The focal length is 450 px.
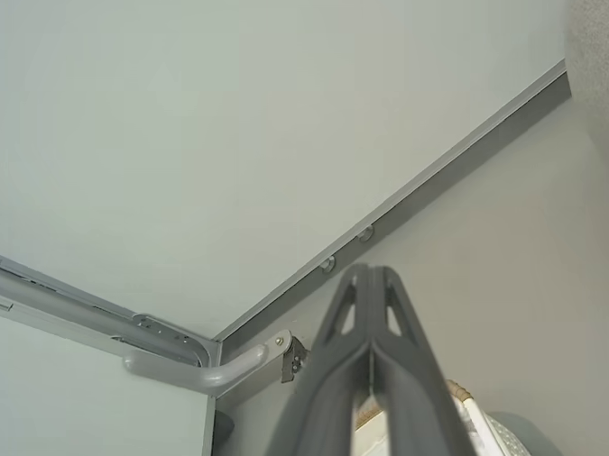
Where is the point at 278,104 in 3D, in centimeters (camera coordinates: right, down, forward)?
(-3.3, -16.5, 60.6)

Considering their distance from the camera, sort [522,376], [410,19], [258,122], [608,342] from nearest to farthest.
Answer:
[608,342] < [522,376] < [410,19] < [258,122]

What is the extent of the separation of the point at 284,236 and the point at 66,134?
342 millimetres

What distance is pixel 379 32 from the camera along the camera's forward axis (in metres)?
0.55

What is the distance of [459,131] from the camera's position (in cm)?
64.1

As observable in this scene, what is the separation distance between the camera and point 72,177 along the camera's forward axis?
66.4 centimetres

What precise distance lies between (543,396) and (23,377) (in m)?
0.67

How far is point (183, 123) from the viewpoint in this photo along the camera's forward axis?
0.62m

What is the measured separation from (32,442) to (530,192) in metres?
0.75

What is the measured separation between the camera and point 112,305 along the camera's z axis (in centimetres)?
84.3

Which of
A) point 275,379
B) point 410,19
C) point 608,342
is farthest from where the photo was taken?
point 275,379

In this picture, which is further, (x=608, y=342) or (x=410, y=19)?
(x=410, y=19)

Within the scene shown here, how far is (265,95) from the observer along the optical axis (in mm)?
597

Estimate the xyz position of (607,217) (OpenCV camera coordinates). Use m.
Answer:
(0.365, -0.013, 0.495)

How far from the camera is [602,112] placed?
0.28m

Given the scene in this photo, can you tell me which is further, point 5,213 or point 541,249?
point 5,213

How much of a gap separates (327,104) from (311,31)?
0.316 feet

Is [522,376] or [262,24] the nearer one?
[522,376]

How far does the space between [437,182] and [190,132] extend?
414 millimetres

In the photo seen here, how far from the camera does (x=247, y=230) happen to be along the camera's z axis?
747mm

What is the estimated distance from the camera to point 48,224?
0.72 metres

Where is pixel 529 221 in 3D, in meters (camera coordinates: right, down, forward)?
(0.309, -0.009, 0.581)

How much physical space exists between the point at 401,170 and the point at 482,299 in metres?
0.23
